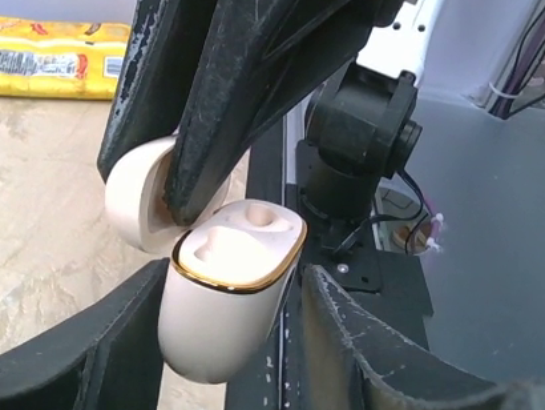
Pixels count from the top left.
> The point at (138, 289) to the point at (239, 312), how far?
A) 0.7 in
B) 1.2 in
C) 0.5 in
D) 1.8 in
B)
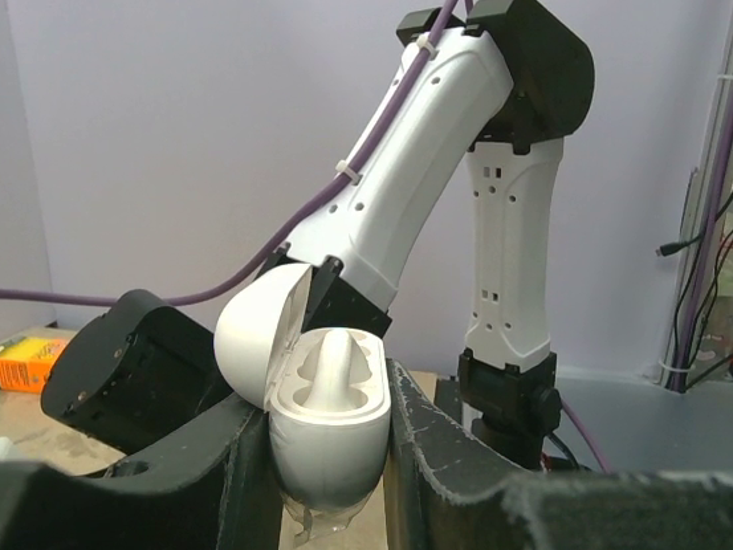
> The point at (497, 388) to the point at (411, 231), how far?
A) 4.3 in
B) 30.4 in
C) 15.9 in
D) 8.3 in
D)
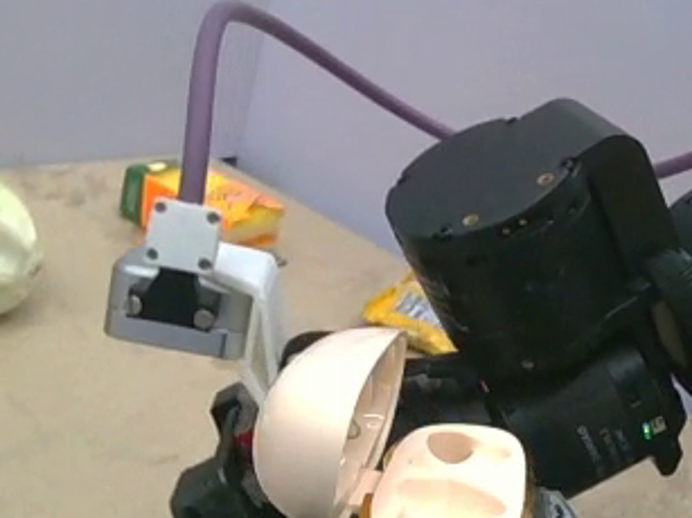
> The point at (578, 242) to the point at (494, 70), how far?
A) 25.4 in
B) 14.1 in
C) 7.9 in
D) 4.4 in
A)
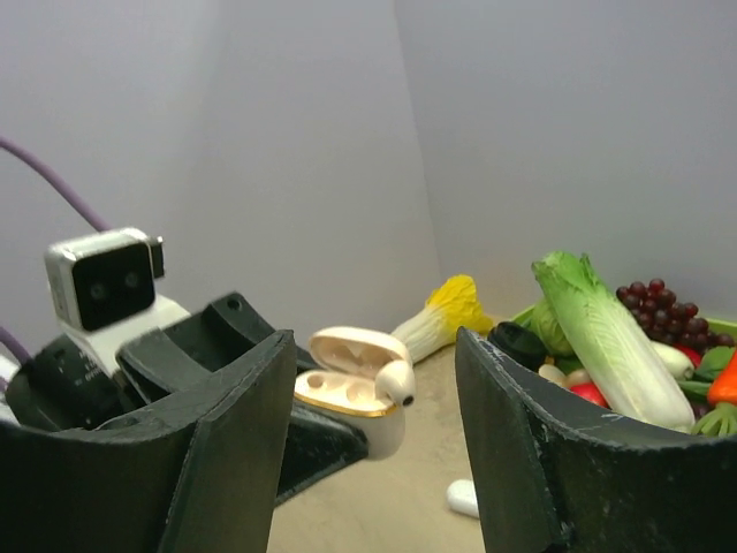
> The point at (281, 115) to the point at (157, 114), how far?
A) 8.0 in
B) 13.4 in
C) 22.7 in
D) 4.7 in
A)
